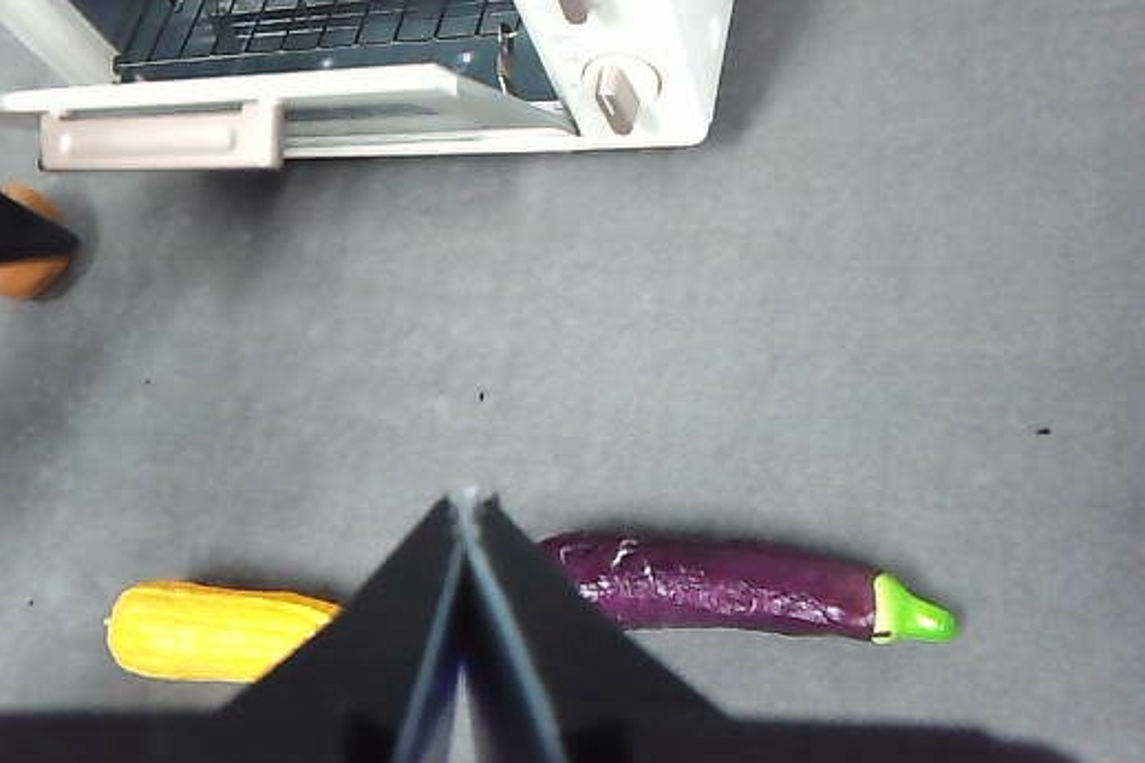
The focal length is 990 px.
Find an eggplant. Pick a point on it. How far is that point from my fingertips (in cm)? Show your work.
Where the fingertips would meet: pixel (473, 519), depth ≈ 13.4 cm
Eggplant: pixel (656, 583), depth ≈ 39.3 cm
Ahead = object depth − fingertip depth = 39.3 − 13.4 = 25.9 cm
Right of the fingertips ≈ 7.2 cm
Down from the fingertips ≈ 7.5 cm
Distance = √(ahead² + right² + down²) = √(25.9² + 7.2² + 7.5²) = 27.9 cm
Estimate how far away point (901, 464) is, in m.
0.416
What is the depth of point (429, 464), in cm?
49.7
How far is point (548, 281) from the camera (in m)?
0.522
